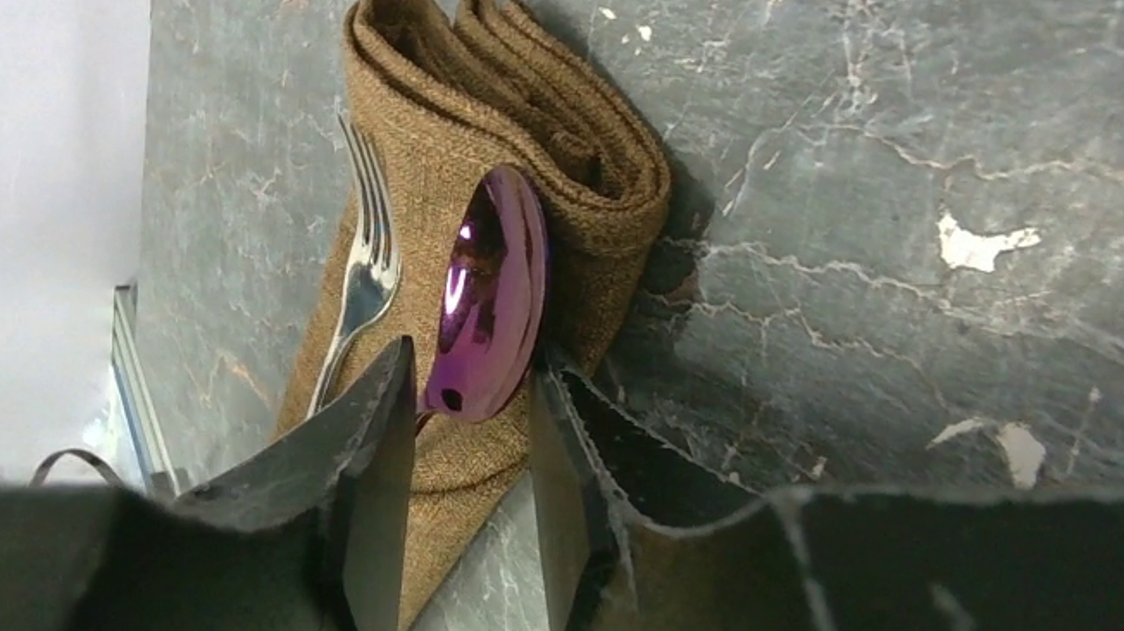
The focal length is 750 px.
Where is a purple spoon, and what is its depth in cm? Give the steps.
Location: (492, 309)
Edges: (468, 420), (518, 172)
Size in pixels = √((518 − 468)² + (420 − 172)²) = 253 px
Actual size ≈ 4.7 cm
Distance = focal length × actual size / size in pixels = 750 × 4.7 / 253 = 13.9 cm
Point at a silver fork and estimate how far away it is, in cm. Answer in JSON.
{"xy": [374, 259], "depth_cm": 18.5}
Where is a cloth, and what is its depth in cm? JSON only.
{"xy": [476, 95], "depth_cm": 15.0}
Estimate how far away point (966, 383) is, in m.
0.091
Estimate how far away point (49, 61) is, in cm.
53.5
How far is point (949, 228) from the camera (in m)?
0.092
